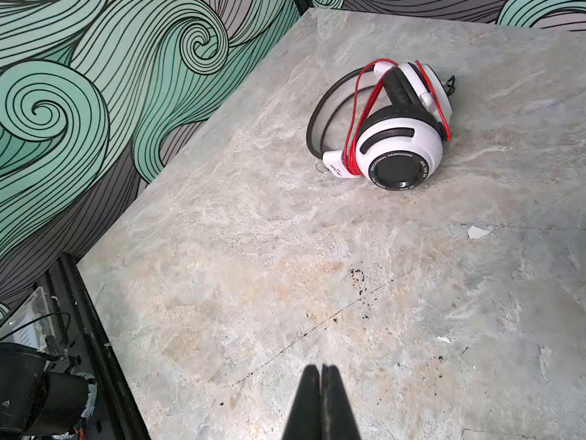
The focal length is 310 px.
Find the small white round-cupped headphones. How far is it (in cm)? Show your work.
Position in the image: (391, 151)
Edges: (367, 177), (396, 63)
Size in pixels = sqrt((396 - 367)^2 + (177 - 63)^2) = 118 px
Real size ≈ 13.6 cm
Depth = focal length * real size / size in pixels = 310 * 13.6 / 118 = 35.7 cm
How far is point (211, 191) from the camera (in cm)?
54.8
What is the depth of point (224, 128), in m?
0.627
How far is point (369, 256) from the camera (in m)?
0.378
